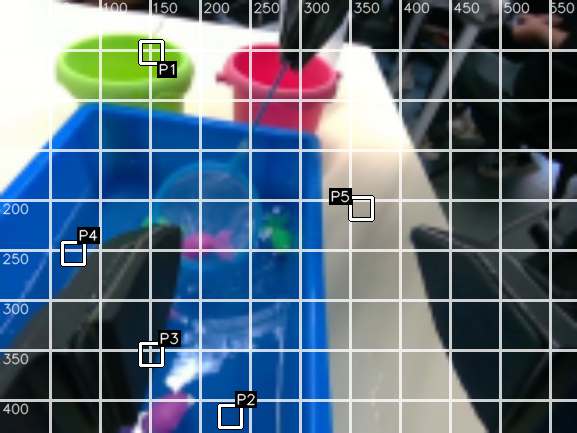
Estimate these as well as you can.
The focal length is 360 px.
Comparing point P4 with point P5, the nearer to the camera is point P4.
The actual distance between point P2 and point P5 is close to 21.0 centimeters.
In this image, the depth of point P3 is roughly 7.2 centimeters.
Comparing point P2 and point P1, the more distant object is point P1.
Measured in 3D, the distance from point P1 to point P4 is 20.1 centimeters.
